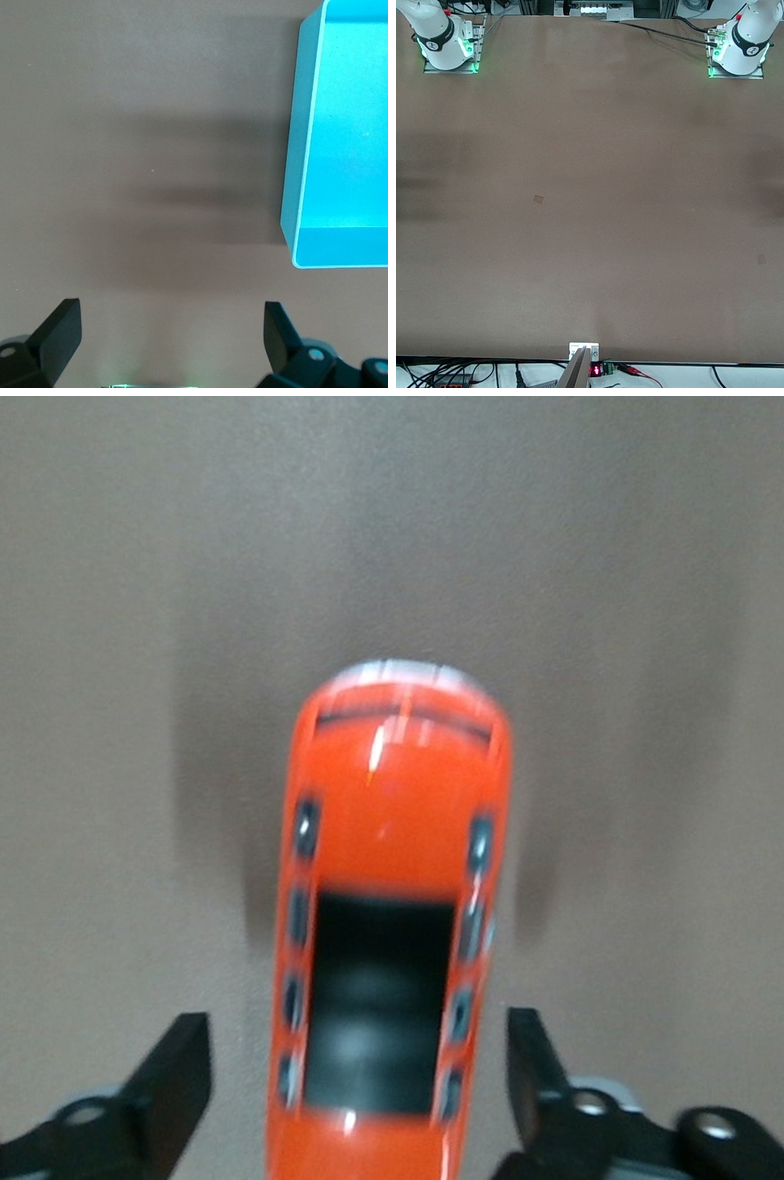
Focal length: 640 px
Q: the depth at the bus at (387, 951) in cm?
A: 14.0
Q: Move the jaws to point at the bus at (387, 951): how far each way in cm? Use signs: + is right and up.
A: [0.8, 3.0]
